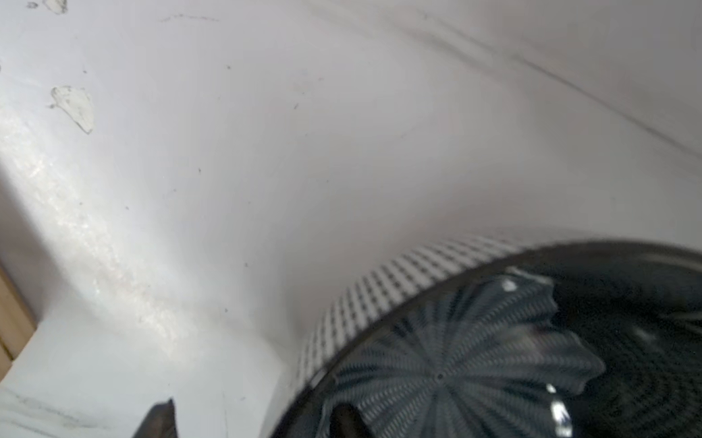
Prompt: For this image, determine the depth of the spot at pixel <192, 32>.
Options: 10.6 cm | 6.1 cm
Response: 10.6 cm

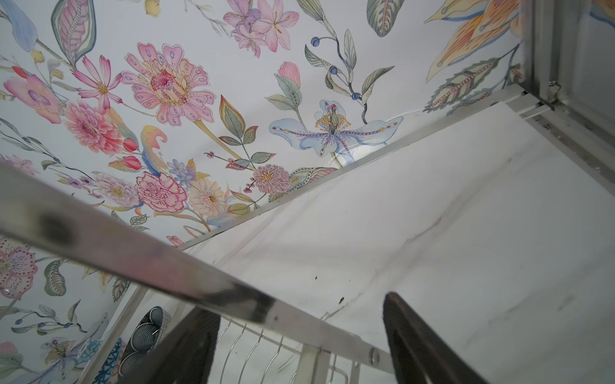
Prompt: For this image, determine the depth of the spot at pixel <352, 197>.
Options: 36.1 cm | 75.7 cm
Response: 36.1 cm

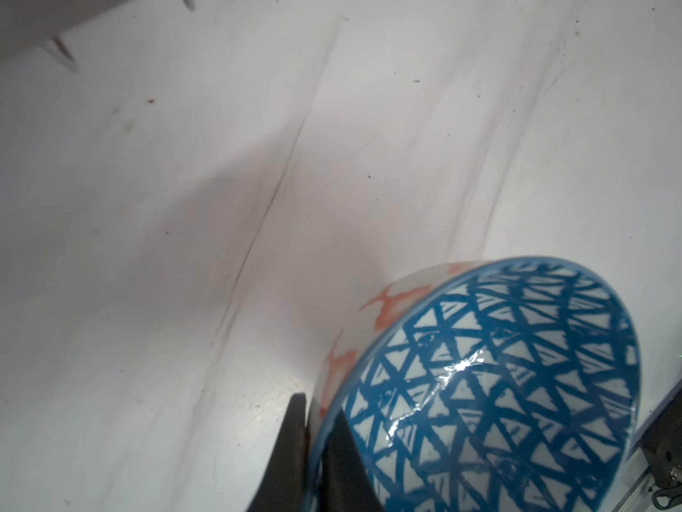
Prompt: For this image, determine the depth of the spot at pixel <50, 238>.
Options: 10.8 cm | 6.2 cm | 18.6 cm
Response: 10.8 cm

